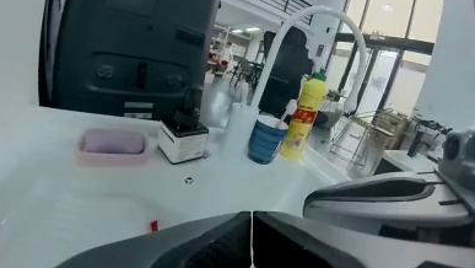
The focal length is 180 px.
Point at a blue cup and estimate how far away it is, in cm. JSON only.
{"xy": [266, 138], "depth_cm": 36.9}
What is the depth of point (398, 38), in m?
3.838
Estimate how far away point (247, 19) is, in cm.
516.0
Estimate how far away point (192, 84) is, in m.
0.690
